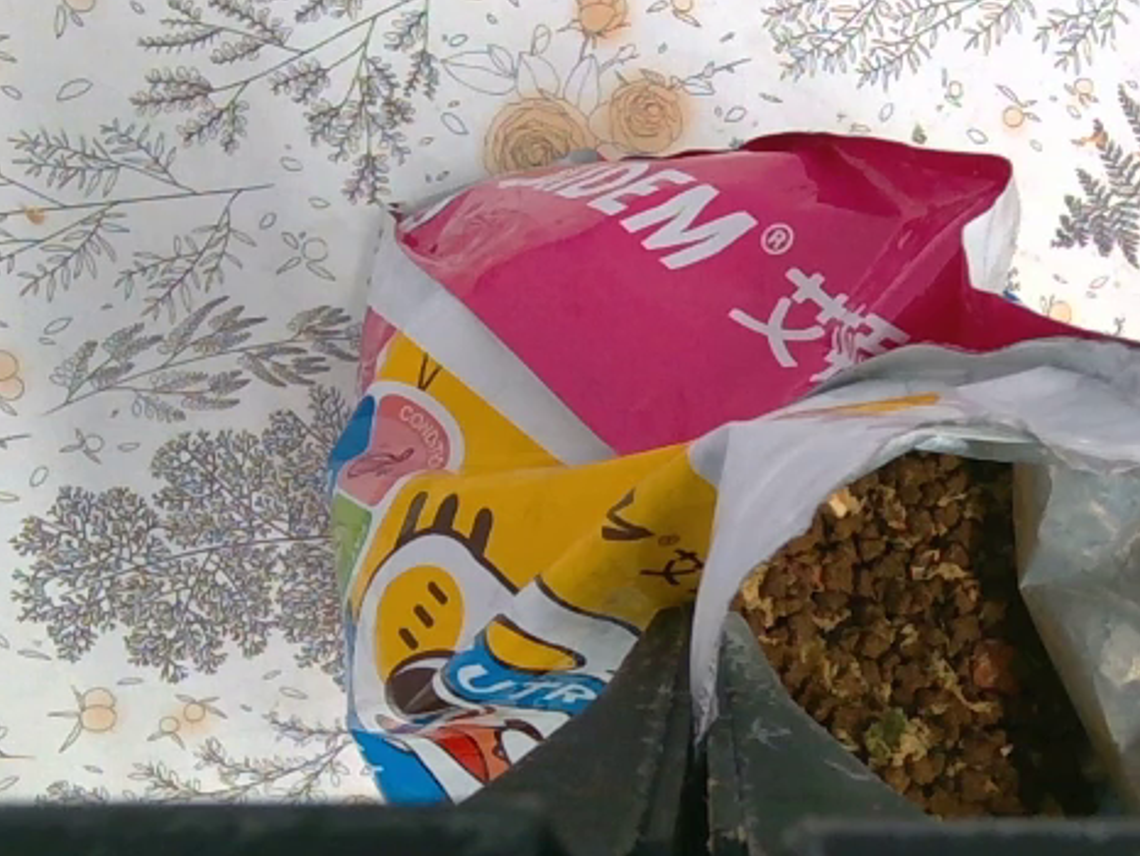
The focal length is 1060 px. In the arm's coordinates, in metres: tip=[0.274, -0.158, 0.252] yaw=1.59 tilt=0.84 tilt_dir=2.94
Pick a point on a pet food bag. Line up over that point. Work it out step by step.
Pet food bag: at (691, 341)
Where the gripper would land: (547, 516)
Error right in the image ≈ 0.011 m
Error up in the image ≈ 0.047 m
Image right, in the arm's axes = (cos(yaw), sin(yaw)) = (cos(1.59), sin(1.59)) = (-0.019, 1.000)
Image up, in the arm's axes = (-sin(yaw), cos(yaw)) = (-1.000, -0.019)
Move = error right × image right + error up × image up = 0.011 × (-0.019, 1.000) + 0.047 × (-1.000, -0.019) = (-0.047, 0.010) m
New position = tip + move = (0.274, -0.158) + (-0.047, 0.010) = (0.227, -0.148) m
Length of the move = √((-0.047)² + 0.010²) = 0.048 m
Lined up already (within 0.02 m)? 0.048 ≥ 0.02, so no
